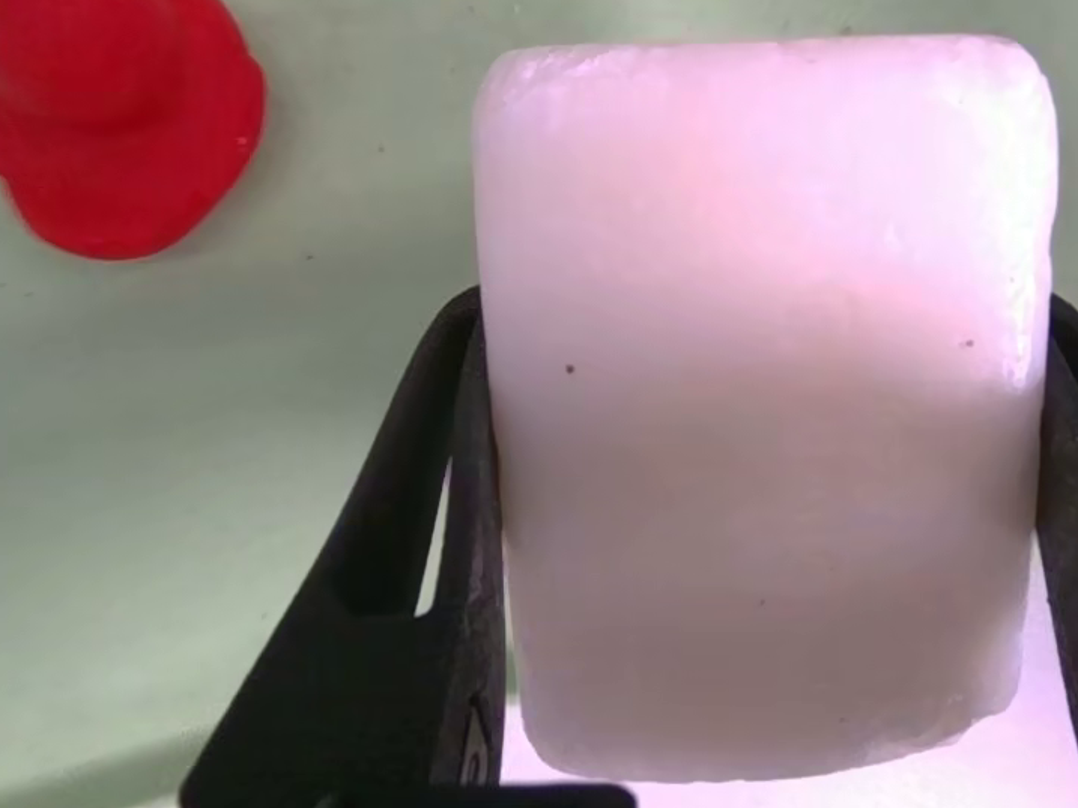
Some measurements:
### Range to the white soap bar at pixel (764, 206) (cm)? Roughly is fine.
10

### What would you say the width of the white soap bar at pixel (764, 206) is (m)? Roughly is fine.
0.06

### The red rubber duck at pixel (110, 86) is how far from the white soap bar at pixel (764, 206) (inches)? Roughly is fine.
4

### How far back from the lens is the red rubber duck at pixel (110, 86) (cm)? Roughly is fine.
14

